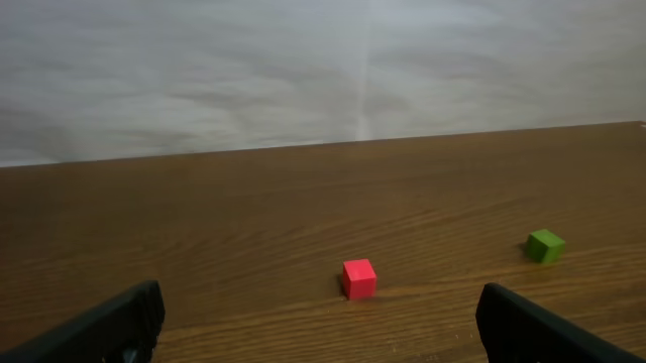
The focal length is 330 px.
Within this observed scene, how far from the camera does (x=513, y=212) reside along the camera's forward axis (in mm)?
459

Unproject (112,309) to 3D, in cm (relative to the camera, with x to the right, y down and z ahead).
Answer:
(-4.9, 3.1, 7.9)

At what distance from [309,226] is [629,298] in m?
0.34

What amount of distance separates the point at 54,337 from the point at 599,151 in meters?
0.87

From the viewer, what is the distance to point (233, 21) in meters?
0.52

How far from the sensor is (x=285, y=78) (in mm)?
587

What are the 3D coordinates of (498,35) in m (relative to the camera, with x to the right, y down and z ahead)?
(0.360, -0.289, 0.641)

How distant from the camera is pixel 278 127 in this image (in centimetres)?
62.8

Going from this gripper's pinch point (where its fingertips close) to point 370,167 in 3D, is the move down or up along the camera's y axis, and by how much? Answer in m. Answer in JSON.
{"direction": "up", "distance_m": 0.061}

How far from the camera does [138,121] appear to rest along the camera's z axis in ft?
1.85

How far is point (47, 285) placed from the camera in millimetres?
326

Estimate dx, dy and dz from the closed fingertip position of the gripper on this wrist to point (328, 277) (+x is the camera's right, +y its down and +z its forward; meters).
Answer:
(0.013, 0.065, 0.248)

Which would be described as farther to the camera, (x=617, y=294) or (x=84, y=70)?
(x=84, y=70)

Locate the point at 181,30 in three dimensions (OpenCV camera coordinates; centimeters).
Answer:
(-21.3, -23.9, 51.3)

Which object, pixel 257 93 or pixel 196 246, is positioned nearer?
pixel 196 246

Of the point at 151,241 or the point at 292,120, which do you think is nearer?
the point at 151,241

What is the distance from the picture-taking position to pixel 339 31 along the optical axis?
1.870 ft

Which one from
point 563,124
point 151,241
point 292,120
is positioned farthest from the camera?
point 563,124

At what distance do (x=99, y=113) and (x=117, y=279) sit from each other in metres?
0.34

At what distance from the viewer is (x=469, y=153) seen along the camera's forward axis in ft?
2.09

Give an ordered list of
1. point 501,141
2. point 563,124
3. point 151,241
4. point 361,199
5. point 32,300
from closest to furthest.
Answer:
point 32,300, point 151,241, point 361,199, point 501,141, point 563,124

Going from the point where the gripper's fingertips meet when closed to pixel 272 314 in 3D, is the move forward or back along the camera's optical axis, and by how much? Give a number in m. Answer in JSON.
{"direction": "forward", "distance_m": 0.207}

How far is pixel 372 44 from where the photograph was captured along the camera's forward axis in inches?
23.38

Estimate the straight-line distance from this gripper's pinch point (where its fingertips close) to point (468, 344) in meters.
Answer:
0.25

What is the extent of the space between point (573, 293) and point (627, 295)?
53 mm

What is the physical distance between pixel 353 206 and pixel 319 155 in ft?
0.58

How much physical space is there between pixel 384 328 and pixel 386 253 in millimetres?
101
